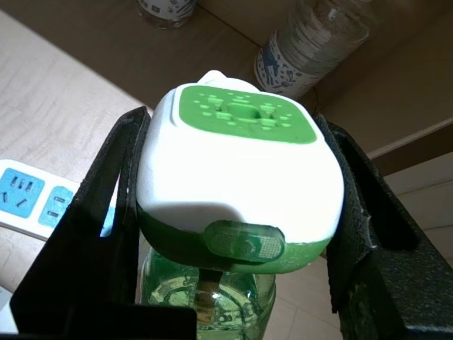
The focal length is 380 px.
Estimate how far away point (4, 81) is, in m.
0.375
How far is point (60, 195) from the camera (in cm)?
31.9
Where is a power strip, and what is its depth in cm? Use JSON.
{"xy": [22, 197], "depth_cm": 31.3}
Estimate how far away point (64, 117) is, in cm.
37.5
